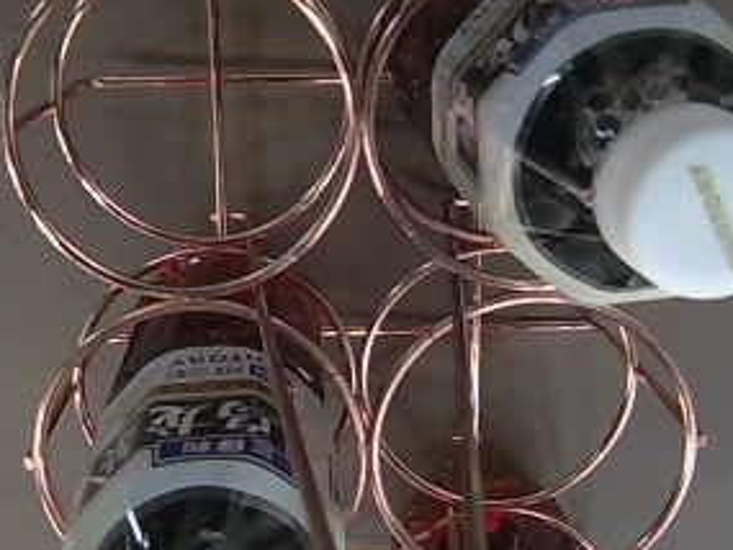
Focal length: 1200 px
<question>How far away from the viewer does pixel (543, 379) sit? Roughly is fine.</question>
<answer>43 cm</answer>
<question>Please tell me the depth of pixel (273, 340) as seen from the camera. Roughly is fine.</question>
<answer>33 cm</answer>
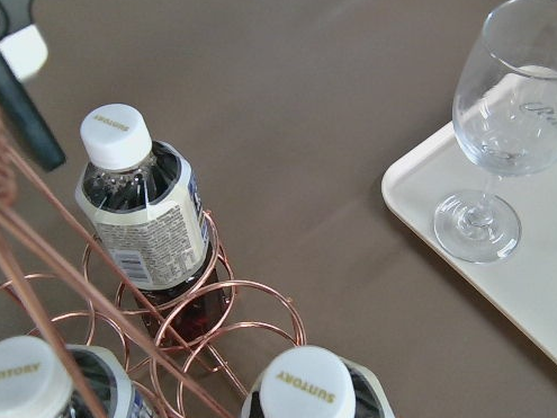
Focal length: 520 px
<question>How far away from the viewer does pixel (292, 125) sit? Roughly is fine.</question>
<answer>52 cm</answer>
<question>Please tell me the depth of pixel (400, 349) as seen from the camera. Roughly is fine.</question>
<answer>39 cm</answer>
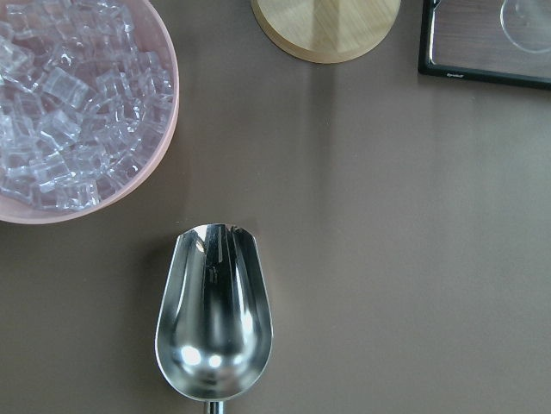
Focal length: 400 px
<question>How far away from the viewer does pixel (232, 116) sit? Roughly is fine.</question>
<answer>38 cm</answer>
<question>Please tell me the depth of pixel (5, 233) as seen from the camera. Roughly is fine.</question>
<answer>37 cm</answer>
